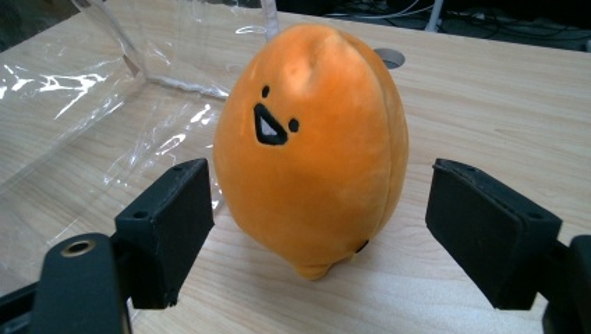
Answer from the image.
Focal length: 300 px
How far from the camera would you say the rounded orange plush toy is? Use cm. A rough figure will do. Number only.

13

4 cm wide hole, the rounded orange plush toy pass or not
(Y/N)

N

